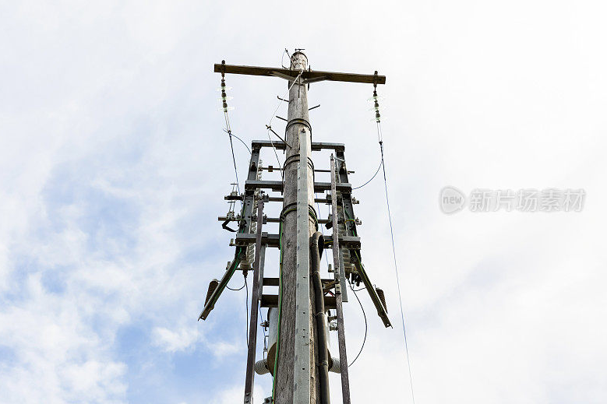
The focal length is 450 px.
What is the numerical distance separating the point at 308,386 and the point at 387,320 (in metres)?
3.49

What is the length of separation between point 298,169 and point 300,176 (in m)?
0.43

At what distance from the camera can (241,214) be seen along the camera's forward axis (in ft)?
26.1

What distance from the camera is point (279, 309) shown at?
5.28m

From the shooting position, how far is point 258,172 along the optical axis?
9.14m

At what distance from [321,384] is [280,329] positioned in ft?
2.81

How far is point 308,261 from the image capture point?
528 cm

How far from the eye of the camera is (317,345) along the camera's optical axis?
15.7 feet

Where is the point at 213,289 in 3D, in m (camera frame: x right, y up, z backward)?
(-1.50, -1.46, -7.48)

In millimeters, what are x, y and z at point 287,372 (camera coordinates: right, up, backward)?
(-158, -1734, -4588)

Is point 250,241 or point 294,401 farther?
point 250,241

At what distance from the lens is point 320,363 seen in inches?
184

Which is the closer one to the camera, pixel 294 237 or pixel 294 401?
pixel 294 401

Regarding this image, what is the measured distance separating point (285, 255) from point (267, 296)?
2.83 ft

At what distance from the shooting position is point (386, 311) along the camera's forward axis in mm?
7436

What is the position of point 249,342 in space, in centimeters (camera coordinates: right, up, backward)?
(-61, -160, -514)

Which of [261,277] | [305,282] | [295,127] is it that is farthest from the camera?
[295,127]

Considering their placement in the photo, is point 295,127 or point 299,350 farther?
point 295,127

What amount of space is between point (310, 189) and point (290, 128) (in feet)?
5.32

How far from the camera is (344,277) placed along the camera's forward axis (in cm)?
674

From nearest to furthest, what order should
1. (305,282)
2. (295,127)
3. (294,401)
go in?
(294,401)
(305,282)
(295,127)

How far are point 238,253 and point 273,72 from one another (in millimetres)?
4174

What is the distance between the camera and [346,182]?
917 centimetres
